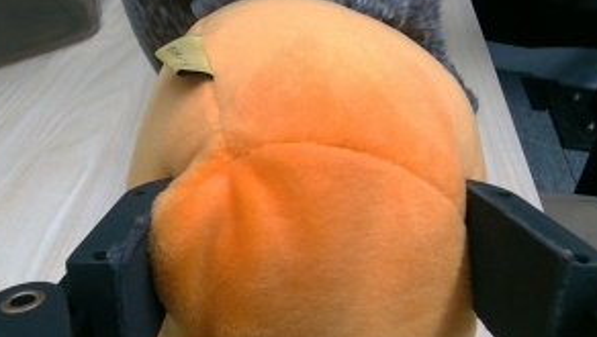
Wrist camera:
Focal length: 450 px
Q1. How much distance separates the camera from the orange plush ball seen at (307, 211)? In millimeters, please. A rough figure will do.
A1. Approx. 76 mm.

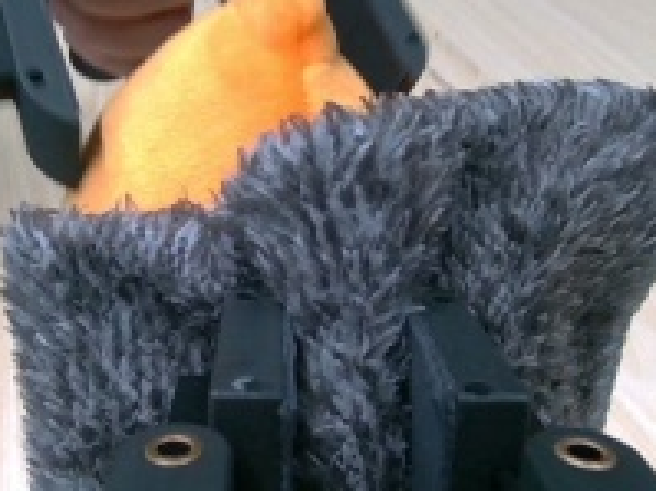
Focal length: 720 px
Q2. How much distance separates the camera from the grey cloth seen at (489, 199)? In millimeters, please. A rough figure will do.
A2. Approx. 97 mm.

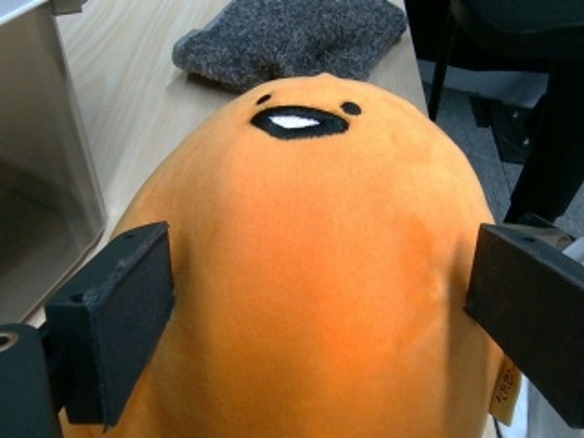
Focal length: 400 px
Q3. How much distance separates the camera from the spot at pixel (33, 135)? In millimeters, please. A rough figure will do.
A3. Approx. 130 mm.

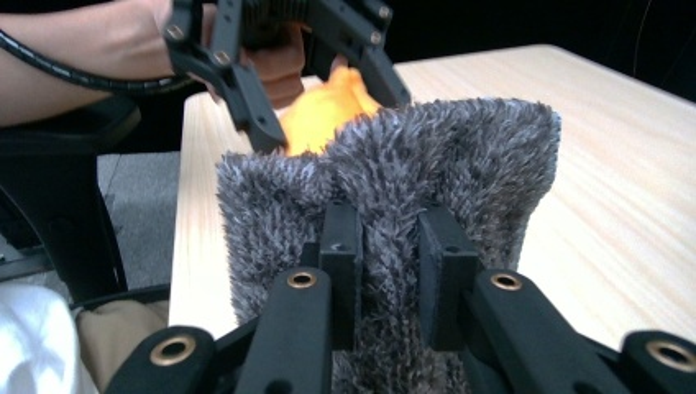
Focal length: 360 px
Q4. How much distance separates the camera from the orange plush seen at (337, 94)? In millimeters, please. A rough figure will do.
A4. Approx. 119 mm.

